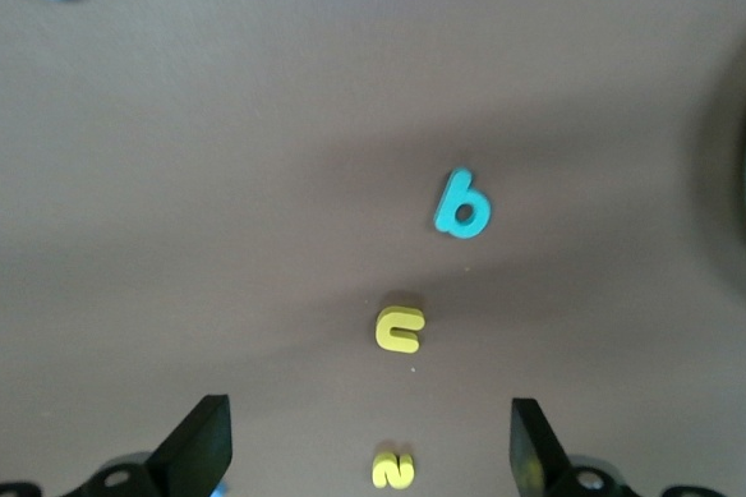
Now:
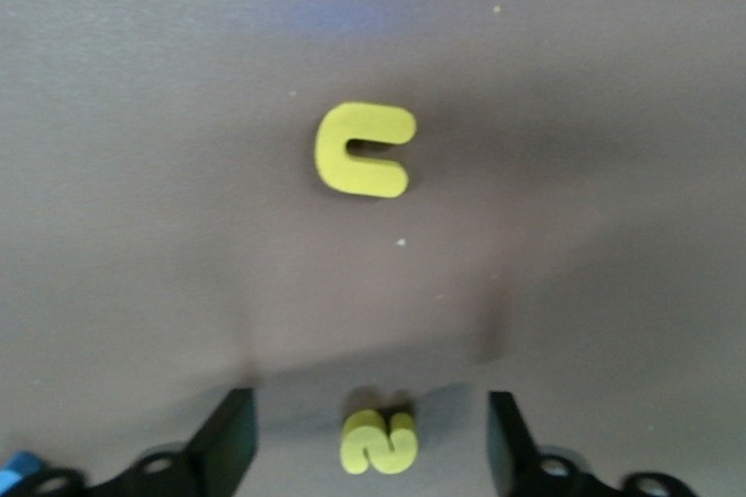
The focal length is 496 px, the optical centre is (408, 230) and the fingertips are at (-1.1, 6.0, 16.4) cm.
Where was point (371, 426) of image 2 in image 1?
[389, 461]
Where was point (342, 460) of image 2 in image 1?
[372, 480]
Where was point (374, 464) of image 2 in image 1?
[390, 482]
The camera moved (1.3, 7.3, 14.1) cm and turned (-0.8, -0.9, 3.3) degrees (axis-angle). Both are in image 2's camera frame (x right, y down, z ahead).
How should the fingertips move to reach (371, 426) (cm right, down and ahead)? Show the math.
Match in image 1: (389, 461)
Lens distortion: small
Without the rotation = (389, 461) rotated by (0.8, 0.9, -3.3) degrees = (410, 453)
Parallax in x = 410 - 371 = 39 px
Pixels from centre = 410 - 408 = 2 px
Depth = (focal length × move right - pixels from centre × move ahead) / parallax = (496 × 1.3 - 2 × 14.1) / 39 = (644.8 - 28.2) / 39 = 616.6 / 39 = 15.8 cm
Right of the camera = (x - centre x) × depth / focal length = (371 - 408) × 15.8 / 496 = -1.2 cm
Down from the camera = (y - centre y) × depth / focal length = (426 - 230) × 15.8 / 496 = 6.2 cm
From the fingertips = (right, down, depth) - fingertips = (-1.2, 6.2, 15.8) - (-1.1, 6.0, 16.4) = (-0.1, 0.2, -0.6) cm
If I closed now, would that point be between the fingertips? yes
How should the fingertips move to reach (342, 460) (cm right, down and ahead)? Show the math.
Match in image 1: (372, 480)
Lens distortion: small
Without the rotation = (372, 480) rotated by (0.8, 0.9, -3.3) degrees = (394, 473)
Parallax in x = 394 - 342 = 52 px
Pixels from centre = 394 - 408 = -14 px
Depth = (focal length × move right - pixels from centre × move ahead) / parallax = (496 × 1.3 - (-14) × 14.1) / 52 = (644.8 - (-197.4)) / 52 = 842.2 / 52 = 16.2 cm
Right of the camera = (x - centre x) × depth / focal length = (342 - 408) × 16.2 / 496 = -2.2 cm
Down from the camera = (y - centre y) × depth / focal length = (460 - 230) × 16.2 / 496 = 7.5 cm
From the fingertips = (right, down, depth) - fingertips = (-2.2, 7.5, 16.2) - (-1.1, 6.0, 16.4) = (-1.1, 1.5, -0.2) cm
If I closed now, would that point be between the fingertips? maybe
